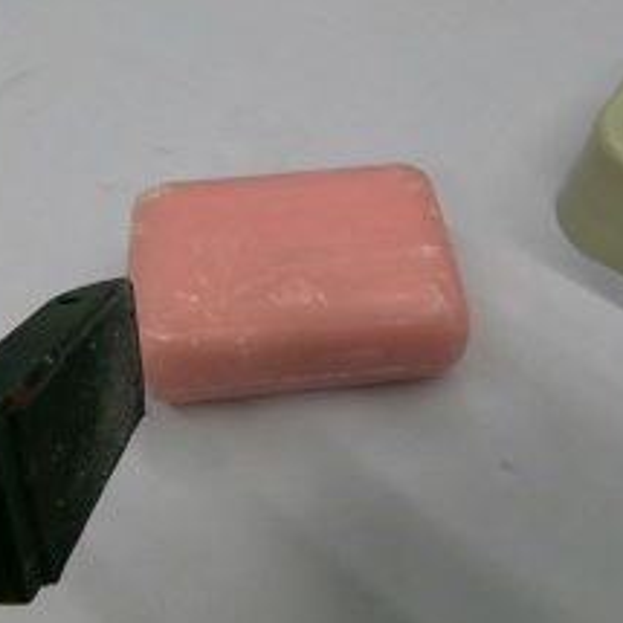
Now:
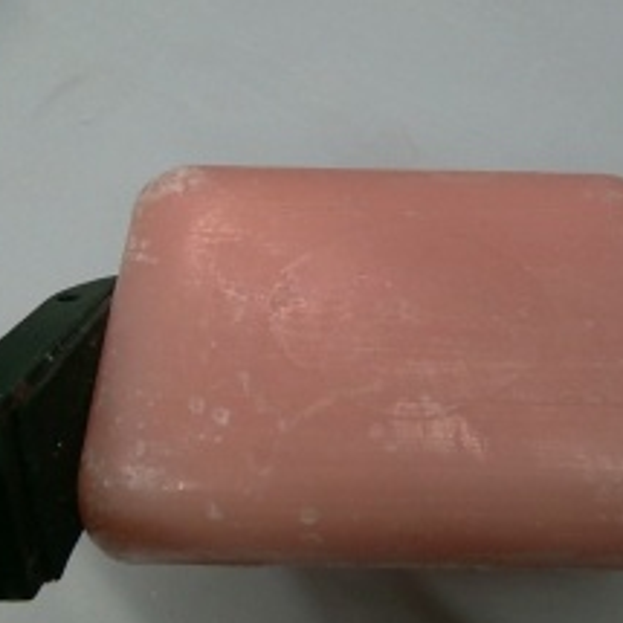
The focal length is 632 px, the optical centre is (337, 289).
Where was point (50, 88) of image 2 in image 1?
[2, 82]
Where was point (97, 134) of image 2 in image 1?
[45, 120]
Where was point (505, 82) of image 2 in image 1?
[382, 90]
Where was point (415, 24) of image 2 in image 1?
[314, 43]
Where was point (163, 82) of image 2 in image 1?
[103, 80]
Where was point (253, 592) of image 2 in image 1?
[175, 453]
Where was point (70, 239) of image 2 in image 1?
[23, 202]
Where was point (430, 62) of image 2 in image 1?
[324, 73]
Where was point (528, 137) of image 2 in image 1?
[397, 131]
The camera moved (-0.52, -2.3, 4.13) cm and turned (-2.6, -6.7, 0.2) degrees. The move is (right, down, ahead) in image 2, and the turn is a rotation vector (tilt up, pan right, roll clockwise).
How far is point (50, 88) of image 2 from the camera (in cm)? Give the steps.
Same point in image 1: (2, 82)
Lens distortion: small
Corrected for the turn = (2, 82) rotated by (2.6, 6.7, -0.2) degrees = (87, 63)
Disparity in x = 87 - 50 = 37 px
Pixels from centre = 87 - 337 = -250 px
Depth = (focal length × move right - pixels from centre × move ahead) / disparity = (632 × (-0.52) - (-250) × 4.13) / 37 = (-328.64 - (-1032.5)) / 37 = 703.86 / 37 = 19.0 cm
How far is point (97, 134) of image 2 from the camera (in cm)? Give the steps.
Same point in image 1: (45, 120)
Lens distortion: small
Corrected for the turn = (45, 120) rotated by (2.6, 6.7, -0.2) degrees = (127, 98)
Disparity in y = 98 - 134 = -36 px
Pixels from centre = 98 - 289 = -191 px
Depth = (focal length × move down - pixels from centre × move ahead) / disparity = (632 × (-2.3) - (-191) × 4.13) / (-36) = (-1453.6 - (-788.83)) / (-36) = -664.77 / (-36) = 18.5 cm
